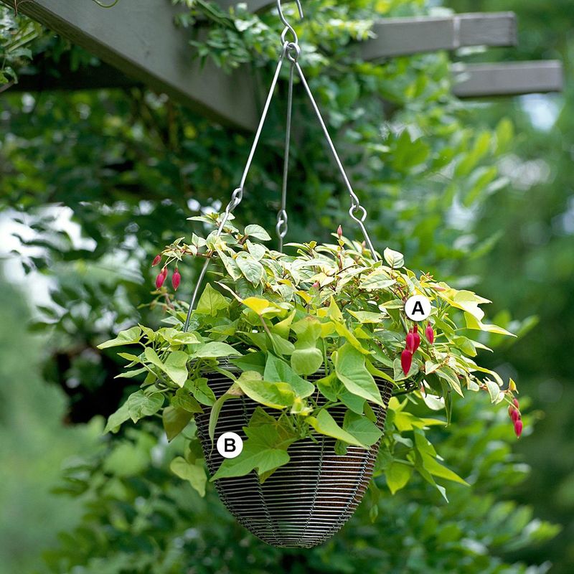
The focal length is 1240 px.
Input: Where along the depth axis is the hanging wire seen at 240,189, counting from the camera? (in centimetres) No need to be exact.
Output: Depth: 194 cm.
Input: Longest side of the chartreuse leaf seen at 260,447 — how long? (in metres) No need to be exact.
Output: It comes to about 0.14 m.
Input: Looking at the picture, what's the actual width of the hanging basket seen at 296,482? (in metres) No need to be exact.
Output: Approximately 0.27 m.
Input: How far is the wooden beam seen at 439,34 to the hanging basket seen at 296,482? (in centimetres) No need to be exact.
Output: Roughly 130 cm.
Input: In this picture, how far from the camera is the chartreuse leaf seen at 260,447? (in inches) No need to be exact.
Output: Depth: 70 in.
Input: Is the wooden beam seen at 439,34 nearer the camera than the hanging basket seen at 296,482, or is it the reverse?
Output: The hanging basket is closer.
